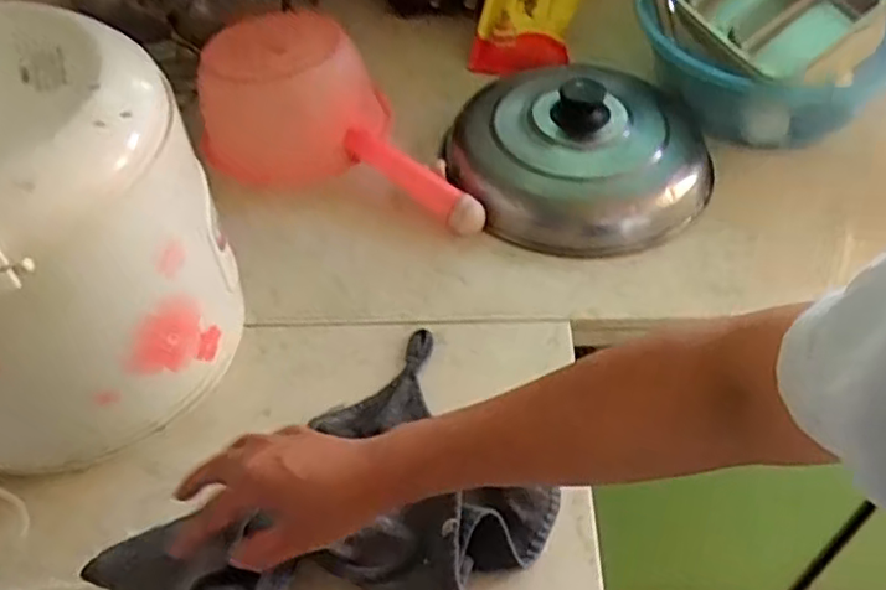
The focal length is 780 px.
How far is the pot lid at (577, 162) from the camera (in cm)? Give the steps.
Edges: (443, 162), (712, 162)
True size: about 26.8 cm
Size in the image = 712 - 443 = 269 px
Distance from the camera = focal length * true size / size in the image = 780 * 26.8 / 269 = 77.7 cm
